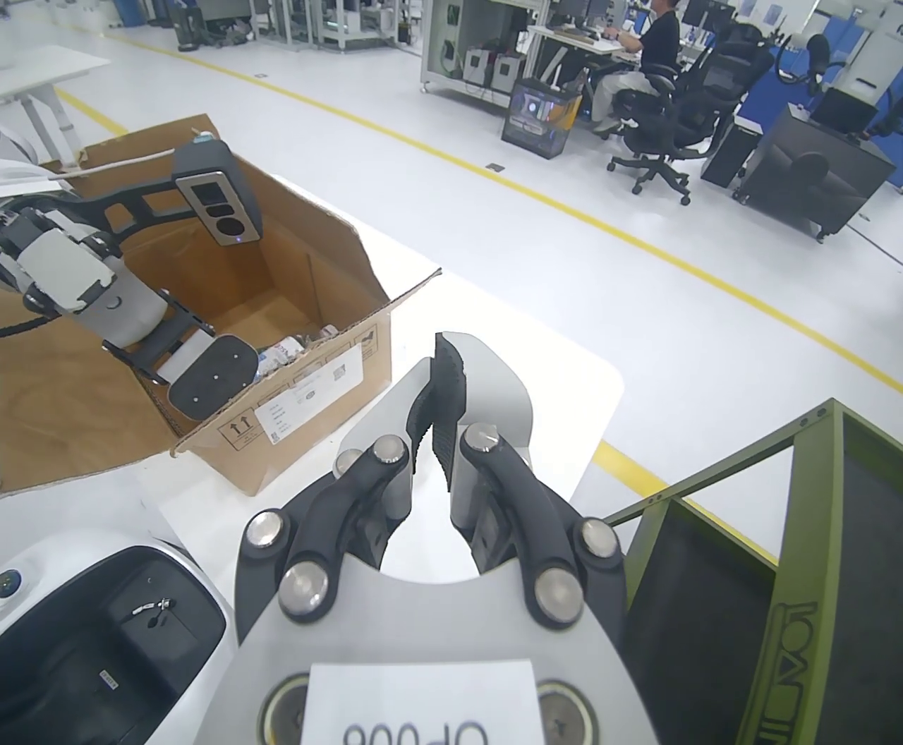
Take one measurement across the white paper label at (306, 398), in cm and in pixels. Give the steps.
Physical size: about 12.0 cm
Edges: (264, 427), (362, 361)
Size in pixels = sqrt((362 - 264)^2 + (427 - 361)^2) = 118 px
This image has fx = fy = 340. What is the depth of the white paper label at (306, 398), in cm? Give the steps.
Depth = focal length * physical size / size in pixels = 340 * 12.0 / 118 = 34.6 cm
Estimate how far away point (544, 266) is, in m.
1.711
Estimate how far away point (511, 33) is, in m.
2.831
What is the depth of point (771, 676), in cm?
21.0
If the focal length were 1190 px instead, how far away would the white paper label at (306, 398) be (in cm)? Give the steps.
Depth = focal length * physical size / size in pixels = 1190 * 12.0 / 118 = 121.0 cm
